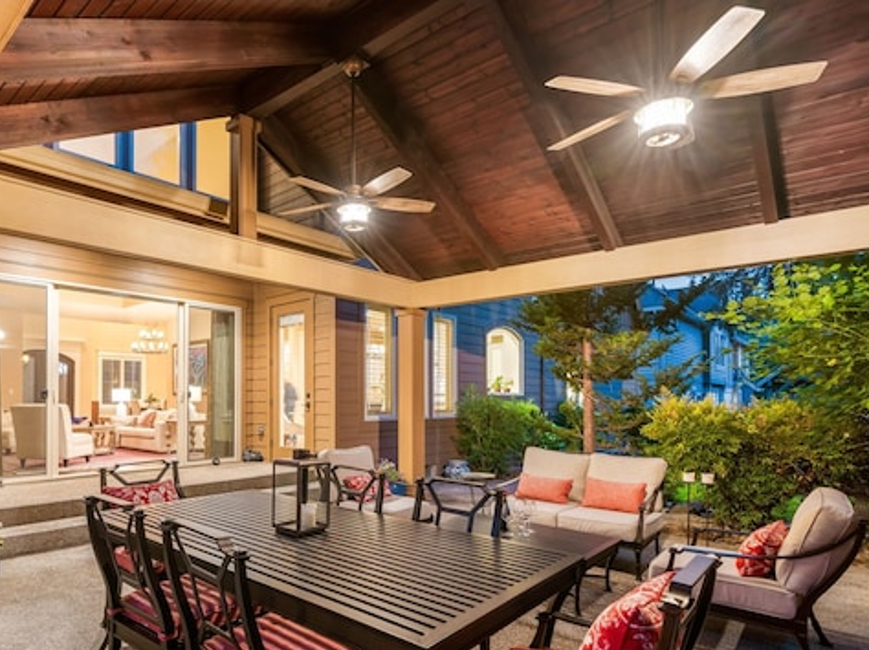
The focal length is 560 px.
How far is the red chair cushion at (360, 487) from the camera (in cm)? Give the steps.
Endpoints: (341, 487), (374, 484)
Actual size ≈ 31.8 cm
Size in pixels = √((374 - 341)² + (487 - 484)²) = 33 px
Distance from the camera = focal length · actual size / size in pixels = 560 · 31.8 / 33 = 539.6 cm
